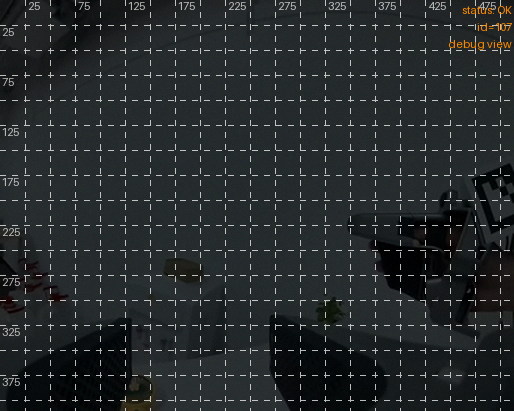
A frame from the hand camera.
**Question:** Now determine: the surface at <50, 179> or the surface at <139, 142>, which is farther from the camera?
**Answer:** the surface at <50, 179>

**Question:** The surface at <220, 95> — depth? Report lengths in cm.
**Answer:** 94.5 cm

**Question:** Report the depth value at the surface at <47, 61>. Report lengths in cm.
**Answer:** 155.7 cm

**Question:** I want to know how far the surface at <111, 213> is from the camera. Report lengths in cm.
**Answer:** 104.8 cm

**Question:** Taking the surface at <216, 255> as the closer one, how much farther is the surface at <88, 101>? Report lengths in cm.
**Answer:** 31.0 cm

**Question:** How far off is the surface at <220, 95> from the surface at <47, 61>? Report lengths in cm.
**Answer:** 299.1 cm

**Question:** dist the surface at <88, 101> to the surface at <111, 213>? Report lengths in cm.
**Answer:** 102.0 cm

